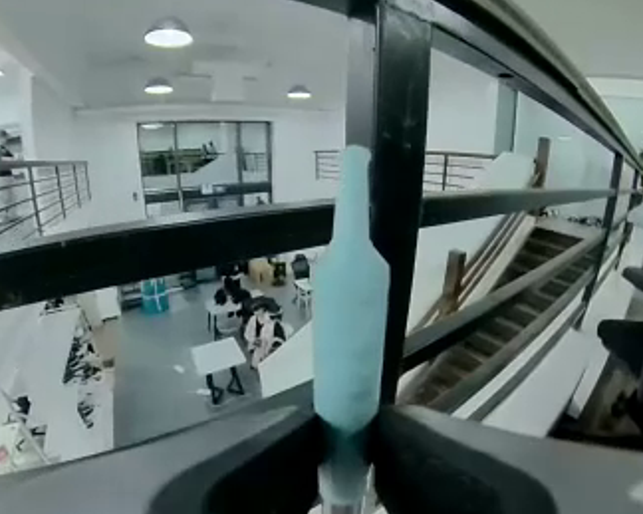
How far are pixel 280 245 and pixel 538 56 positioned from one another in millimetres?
405

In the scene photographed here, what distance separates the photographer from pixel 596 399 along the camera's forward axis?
78.0 centimetres

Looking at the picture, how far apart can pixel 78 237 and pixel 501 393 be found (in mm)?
897

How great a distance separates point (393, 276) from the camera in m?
0.256

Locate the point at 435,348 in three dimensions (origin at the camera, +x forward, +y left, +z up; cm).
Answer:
(34.5, -14.0, -11.3)

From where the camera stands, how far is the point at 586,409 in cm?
77.6

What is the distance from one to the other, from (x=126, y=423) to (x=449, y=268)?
447.2 centimetres

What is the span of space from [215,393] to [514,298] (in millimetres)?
4448

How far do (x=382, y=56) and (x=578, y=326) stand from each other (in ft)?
5.267

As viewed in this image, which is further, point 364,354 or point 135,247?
point 135,247

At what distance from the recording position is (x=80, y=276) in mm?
158

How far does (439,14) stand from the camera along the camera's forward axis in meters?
0.202

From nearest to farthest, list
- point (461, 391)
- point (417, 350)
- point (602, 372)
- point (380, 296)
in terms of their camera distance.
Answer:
point (380, 296), point (417, 350), point (461, 391), point (602, 372)

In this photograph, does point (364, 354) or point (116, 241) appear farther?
point (116, 241)

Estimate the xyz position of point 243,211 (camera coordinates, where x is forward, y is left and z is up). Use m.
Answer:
(0.204, 0.054, 0.032)

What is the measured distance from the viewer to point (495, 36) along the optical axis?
0.241 m

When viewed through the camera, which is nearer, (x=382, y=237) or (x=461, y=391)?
(x=382, y=237)

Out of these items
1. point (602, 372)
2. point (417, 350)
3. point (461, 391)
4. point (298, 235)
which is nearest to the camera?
point (298, 235)

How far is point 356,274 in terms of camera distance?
0.087m

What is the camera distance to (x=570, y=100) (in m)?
0.399

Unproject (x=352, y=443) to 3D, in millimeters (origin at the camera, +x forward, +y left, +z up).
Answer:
(96, -10, -66)

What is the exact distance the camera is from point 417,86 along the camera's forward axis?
0.210m

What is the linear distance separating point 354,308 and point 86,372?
452.5cm
